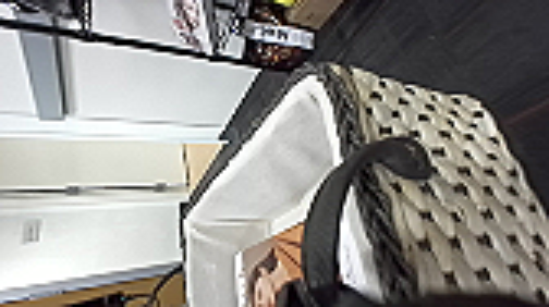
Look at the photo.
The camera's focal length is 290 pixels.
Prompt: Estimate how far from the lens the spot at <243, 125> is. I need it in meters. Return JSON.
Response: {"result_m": 2.051}

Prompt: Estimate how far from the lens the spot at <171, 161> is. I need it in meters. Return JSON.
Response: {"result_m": 2.891}

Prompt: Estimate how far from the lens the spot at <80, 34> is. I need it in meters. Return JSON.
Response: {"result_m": 0.813}

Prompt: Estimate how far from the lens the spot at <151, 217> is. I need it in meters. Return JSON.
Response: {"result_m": 2.829}

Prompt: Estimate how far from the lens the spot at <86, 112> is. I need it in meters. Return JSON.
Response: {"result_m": 1.594}

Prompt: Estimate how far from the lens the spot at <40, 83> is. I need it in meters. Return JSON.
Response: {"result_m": 1.316}

